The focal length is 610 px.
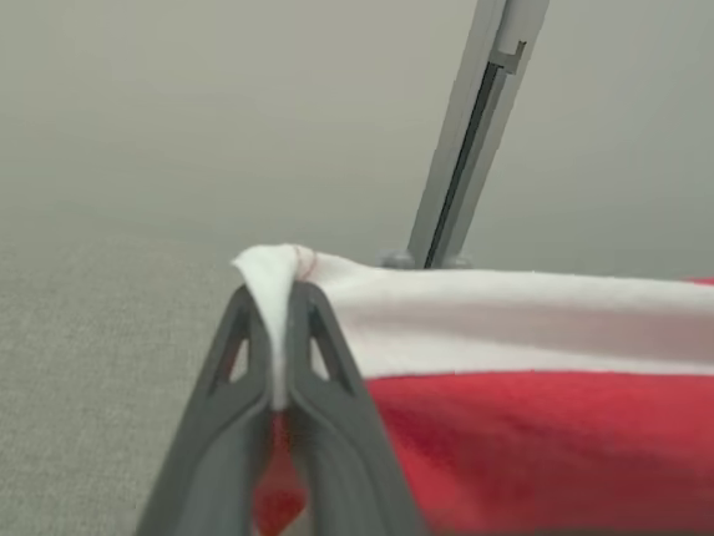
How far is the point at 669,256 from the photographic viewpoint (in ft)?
2.684

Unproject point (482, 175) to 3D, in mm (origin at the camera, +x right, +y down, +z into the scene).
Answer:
(146, -109, 736)

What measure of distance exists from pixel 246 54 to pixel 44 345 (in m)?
0.427

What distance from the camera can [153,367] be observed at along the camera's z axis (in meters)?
0.281

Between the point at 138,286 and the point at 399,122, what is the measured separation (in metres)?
0.418

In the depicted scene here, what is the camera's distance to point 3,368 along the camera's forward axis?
10.30 inches

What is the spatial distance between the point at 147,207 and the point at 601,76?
525mm

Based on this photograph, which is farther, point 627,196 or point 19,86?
point 627,196

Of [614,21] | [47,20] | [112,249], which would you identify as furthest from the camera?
[614,21]

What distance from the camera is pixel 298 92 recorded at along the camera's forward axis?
0.646 m

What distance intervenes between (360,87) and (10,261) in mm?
421

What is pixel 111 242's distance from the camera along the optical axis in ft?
1.262

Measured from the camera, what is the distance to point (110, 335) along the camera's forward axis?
0.296 m

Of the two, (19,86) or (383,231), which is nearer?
(19,86)

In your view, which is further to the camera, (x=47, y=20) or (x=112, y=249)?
(x=47, y=20)

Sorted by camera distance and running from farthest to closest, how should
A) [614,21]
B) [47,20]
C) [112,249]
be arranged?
[614,21], [47,20], [112,249]

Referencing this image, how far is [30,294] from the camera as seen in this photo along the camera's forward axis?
1.034 ft

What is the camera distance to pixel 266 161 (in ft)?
2.216

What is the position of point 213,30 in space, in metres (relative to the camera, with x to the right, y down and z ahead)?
(-0.144, -0.240, 0.602)

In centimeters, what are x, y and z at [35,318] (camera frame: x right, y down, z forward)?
(-16.4, 2.6, 29.8)

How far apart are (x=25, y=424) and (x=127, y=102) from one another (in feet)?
1.522

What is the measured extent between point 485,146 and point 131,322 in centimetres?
51.6

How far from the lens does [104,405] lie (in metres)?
0.253
